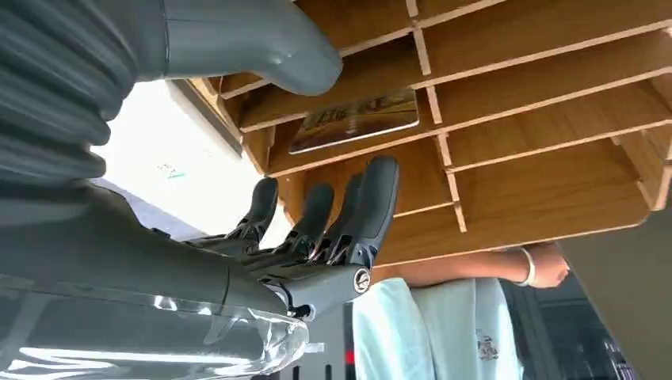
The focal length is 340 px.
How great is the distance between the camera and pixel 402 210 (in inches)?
8.26

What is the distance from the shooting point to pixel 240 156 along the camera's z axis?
32.7 cm

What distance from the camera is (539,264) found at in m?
0.533

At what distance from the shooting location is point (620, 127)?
6.35 inches

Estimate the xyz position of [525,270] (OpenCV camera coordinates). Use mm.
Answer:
(293, 122, 530)

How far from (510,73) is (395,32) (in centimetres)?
7.1

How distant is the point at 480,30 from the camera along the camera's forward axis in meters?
0.149

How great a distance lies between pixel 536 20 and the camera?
0.140 metres

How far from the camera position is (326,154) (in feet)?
0.609

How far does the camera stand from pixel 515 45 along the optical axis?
13.8 centimetres

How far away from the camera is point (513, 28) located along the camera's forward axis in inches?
5.62

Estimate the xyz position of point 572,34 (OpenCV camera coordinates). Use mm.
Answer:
(91, -61, 131)

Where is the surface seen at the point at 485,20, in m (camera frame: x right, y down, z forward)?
(0.066, -0.076, 0.150)
